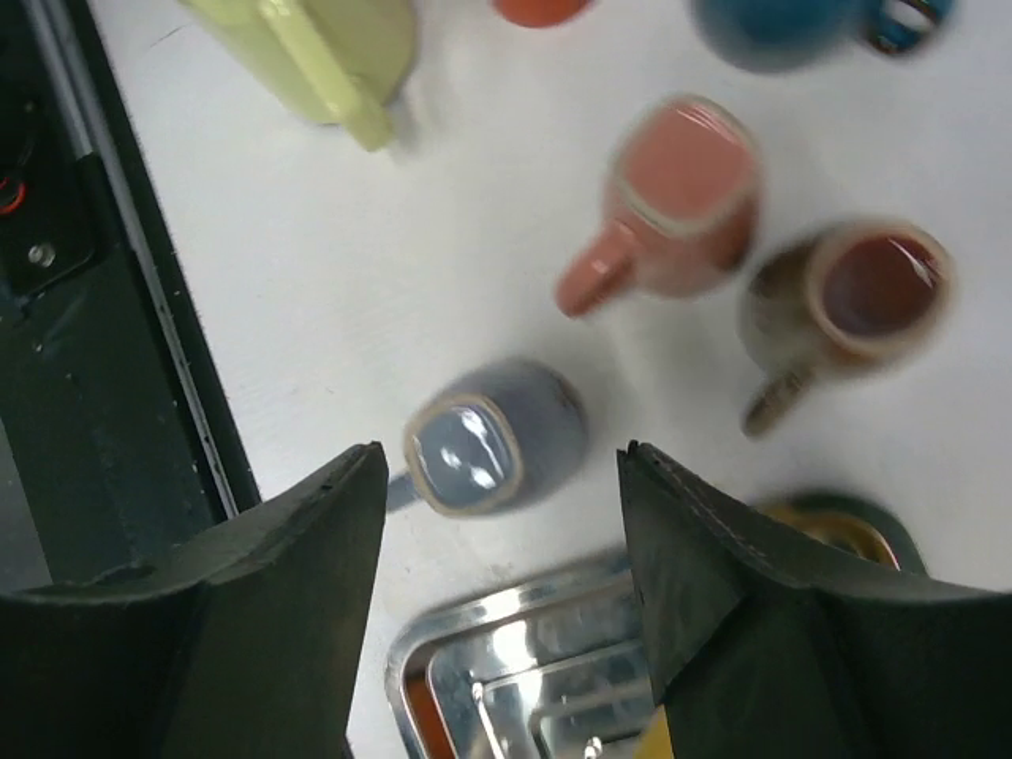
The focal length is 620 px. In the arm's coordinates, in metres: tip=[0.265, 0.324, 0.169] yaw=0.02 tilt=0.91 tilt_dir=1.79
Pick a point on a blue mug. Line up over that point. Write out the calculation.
Blue mug: at (764, 35)
Going straight down, the gripper lands at: (569, 430)
Gap right in the image: about 0.076 m
Gap up in the image: about 0.156 m
Image right, in the arm's axes = (cos(yaw), sin(yaw)) = (cos(0.02), sin(0.02)) = (1.000, 0.020)
Image up, in the arm's axes = (-sin(yaw), cos(yaw)) = (-0.020, 1.000)
Move = gap right * image right + gap up * image up = 0.076 * (1.000, 0.020) + 0.156 * (-0.020, 1.000) = (0.073, 0.158) m
Goal = tip + move = (0.265, 0.324) + (0.073, 0.158) = (0.338, 0.482) m
Length of the move = sqrt(0.073^2 + 0.158^2) = 0.174 m
Lined up before moving (within 0.02 m)? 0.174 >= 0.02, so no
